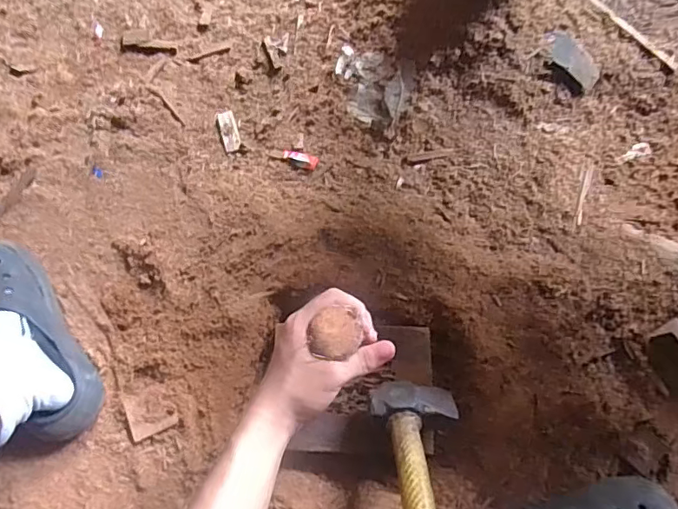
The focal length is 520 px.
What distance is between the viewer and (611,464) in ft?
1.987

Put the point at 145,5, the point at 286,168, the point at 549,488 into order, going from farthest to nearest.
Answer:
the point at 145,5
the point at 286,168
the point at 549,488

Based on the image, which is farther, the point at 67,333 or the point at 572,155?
the point at 572,155

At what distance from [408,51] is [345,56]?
88mm

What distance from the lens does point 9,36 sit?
0.756m

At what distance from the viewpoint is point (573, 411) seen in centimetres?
60.3

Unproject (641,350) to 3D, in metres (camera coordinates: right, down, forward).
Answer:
(0.349, 0.111, 0.627)

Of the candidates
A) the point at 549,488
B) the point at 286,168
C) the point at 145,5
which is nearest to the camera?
the point at 549,488

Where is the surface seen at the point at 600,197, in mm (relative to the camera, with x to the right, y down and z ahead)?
(339, -74, 702)

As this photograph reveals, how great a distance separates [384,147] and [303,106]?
0.129m

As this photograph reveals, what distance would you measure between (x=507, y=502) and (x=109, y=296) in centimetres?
53.0

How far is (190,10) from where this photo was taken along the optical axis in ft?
2.568

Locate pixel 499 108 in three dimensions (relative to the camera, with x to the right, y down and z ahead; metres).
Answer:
(0.215, -0.197, 0.715)

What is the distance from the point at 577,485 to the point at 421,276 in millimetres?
287

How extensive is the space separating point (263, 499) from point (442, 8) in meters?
0.649

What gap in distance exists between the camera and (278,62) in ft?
2.449

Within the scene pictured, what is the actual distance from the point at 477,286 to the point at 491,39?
336 mm

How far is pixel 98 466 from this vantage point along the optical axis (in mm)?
590

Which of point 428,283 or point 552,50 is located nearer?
point 428,283

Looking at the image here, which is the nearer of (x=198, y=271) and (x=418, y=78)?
(x=198, y=271)

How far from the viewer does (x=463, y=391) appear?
1.994ft

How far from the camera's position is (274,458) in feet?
1.234

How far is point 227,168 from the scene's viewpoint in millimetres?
699
